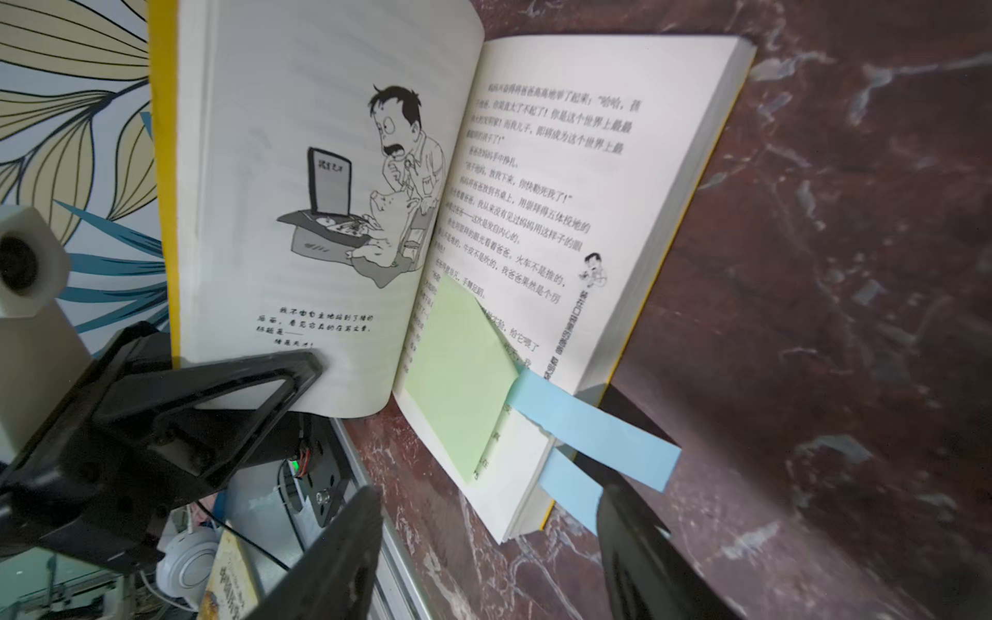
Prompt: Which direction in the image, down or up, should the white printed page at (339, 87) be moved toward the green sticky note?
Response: down

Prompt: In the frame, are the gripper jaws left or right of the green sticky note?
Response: right

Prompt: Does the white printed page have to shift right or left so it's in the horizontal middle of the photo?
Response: right

